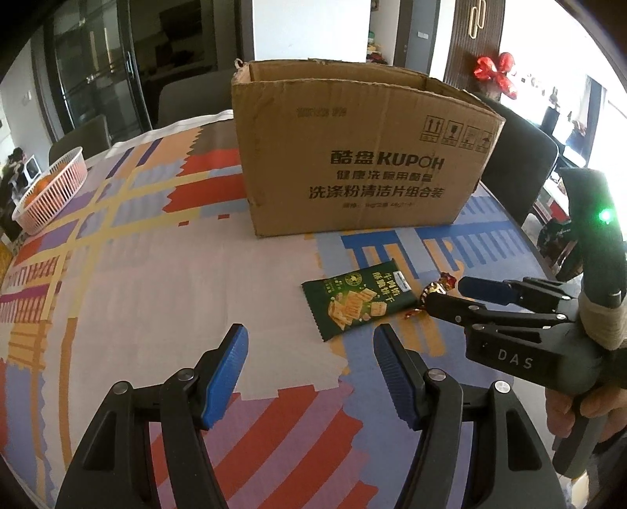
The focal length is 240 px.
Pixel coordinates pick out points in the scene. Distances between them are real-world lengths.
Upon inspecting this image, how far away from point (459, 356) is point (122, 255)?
0.37 m

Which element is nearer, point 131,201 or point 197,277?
point 197,277

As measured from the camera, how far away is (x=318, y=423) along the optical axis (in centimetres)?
14.1

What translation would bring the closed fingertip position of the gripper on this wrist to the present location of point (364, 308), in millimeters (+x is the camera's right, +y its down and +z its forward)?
(42, -2, 51)

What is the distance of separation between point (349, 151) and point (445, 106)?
0.282ft

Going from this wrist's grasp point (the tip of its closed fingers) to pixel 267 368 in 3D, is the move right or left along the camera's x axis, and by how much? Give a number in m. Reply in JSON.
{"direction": "left", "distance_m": 0.031}

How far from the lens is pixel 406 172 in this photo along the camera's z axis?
18.3cm

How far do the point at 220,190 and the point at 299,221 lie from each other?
13.6cm

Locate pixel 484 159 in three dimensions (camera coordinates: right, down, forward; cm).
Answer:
(16.7, -10.3, 17.0)

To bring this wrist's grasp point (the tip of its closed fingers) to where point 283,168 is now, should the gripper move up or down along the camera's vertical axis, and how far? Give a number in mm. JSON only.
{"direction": "up", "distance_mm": 108}

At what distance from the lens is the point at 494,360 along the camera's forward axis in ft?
0.28

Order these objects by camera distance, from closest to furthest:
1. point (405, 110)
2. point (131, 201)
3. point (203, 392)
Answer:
point (203, 392)
point (405, 110)
point (131, 201)

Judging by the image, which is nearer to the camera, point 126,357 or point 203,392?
point 203,392

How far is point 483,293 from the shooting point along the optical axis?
166 millimetres

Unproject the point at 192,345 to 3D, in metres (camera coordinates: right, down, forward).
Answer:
(-0.094, 0.063, 0.170)

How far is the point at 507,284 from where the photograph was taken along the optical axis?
0.14m

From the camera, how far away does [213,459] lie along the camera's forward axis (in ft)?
0.39

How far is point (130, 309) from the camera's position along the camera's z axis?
18.4 centimetres

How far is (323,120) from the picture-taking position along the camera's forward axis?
140 mm

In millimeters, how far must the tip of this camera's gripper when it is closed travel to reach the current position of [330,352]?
53

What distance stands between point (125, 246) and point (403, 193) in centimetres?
31.6

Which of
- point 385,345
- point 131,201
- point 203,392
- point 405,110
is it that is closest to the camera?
point 203,392

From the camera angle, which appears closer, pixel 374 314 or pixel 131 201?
pixel 374 314

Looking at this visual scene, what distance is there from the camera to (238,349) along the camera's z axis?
0.333 feet

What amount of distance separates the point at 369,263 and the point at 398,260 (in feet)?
0.10

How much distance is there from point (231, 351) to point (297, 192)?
13.9 cm

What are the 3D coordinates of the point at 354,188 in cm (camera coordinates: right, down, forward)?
(3.8, -6.6, 19.5)
